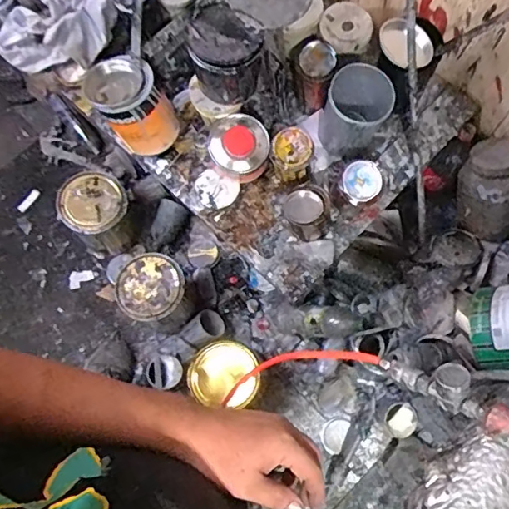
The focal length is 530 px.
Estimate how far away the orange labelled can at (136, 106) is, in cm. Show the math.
Opposite edges: (102, 61), (169, 150)
Physical size ~ 18.8 cm
Apparent size = sqrt((169 - 102)**2 + (150 - 61)**2) = 111 px
Distance from the camera = focal length * physical size / apparent size = 530 * 18.8 / 111 = 89.8 cm
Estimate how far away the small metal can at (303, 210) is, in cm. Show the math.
Opposite edges: (307, 185), (307, 241)
Physical size ~ 9.3 cm
Apparent size = 241 - 185 = 56 px
Distance from the camera = focal length * physical size / apparent size = 530 * 9.3 / 56 = 88.0 cm
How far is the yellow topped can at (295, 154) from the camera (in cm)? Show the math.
Opposite edges: (293, 126), (293, 182)
Physical size ~ 9.7 cm
Apparent size = 182 - 126 = 56 px
Distance from the camera = focal length * physical size / apparent size = 530 * 9.7 / 56 = 91.8 cm
